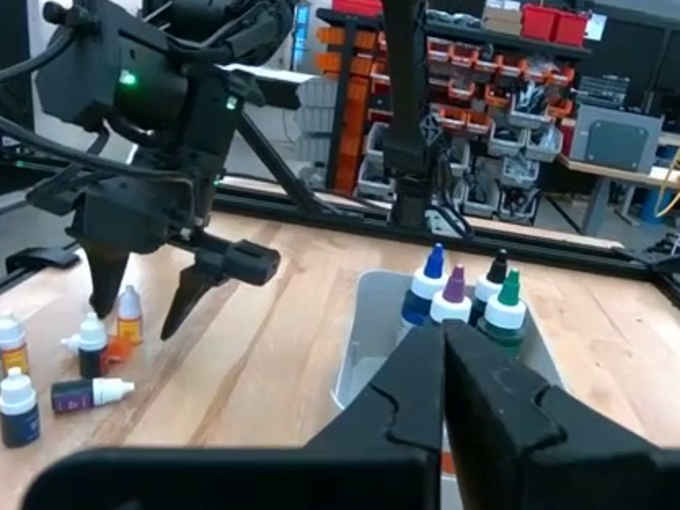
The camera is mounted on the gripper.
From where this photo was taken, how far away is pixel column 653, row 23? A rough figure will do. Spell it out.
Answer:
Three hundred seventy-three centimetres
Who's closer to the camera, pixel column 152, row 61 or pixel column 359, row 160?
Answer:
Pixel column 152, row 61
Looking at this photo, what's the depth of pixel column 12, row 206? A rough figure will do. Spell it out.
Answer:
Two hundred eighty-seven centimetres
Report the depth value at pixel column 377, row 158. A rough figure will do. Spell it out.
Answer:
Two hundred thirty-six centimetres
